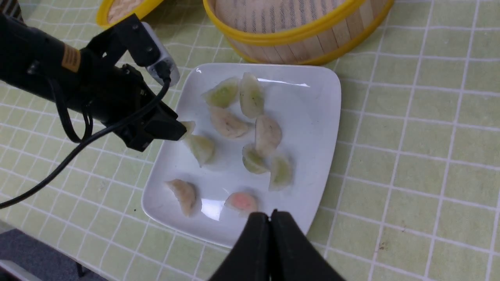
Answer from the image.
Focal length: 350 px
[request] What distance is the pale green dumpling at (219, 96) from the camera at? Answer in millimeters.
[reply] 484
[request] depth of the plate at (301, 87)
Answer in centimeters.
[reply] 45.1
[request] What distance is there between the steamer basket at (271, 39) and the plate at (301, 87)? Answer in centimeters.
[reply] 7.1
